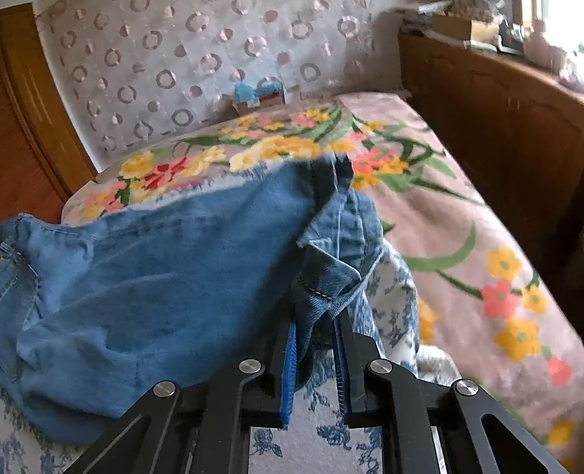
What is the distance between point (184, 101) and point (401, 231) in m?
1.630

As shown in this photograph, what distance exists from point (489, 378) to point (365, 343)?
348mm

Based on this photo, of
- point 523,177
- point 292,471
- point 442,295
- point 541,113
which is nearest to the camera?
point 292,471

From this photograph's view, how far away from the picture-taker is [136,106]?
4.995ft

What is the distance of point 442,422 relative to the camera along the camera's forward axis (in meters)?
0.058

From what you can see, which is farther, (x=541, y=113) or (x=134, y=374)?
(x=541, y=113)

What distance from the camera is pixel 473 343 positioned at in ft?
1.076

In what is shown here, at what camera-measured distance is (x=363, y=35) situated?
1.339 m

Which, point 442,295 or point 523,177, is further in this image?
point 523,177

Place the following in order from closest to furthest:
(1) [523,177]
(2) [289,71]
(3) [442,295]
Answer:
(3) [442,295] < (1) [523,177] < (2) [289,71]

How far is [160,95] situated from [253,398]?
1.919 metres

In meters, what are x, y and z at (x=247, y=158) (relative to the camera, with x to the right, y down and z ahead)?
(-0.138, -0.241, 0.845)

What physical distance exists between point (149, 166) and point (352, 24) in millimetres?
1353

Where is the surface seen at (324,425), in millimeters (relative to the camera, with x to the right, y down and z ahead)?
(15, 95, 120)

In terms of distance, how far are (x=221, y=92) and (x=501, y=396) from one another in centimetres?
187.3

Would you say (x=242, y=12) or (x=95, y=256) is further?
(x=242, y=12)

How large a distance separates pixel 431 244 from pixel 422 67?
4.305 feet

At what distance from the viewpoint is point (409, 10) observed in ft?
3.683

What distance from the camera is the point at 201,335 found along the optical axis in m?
0.145

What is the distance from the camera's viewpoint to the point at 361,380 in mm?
72

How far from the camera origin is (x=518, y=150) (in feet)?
2.508

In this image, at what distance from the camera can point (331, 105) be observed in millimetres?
1042

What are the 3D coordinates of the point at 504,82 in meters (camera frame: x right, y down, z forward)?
(0.769, -0.590, 0.708)
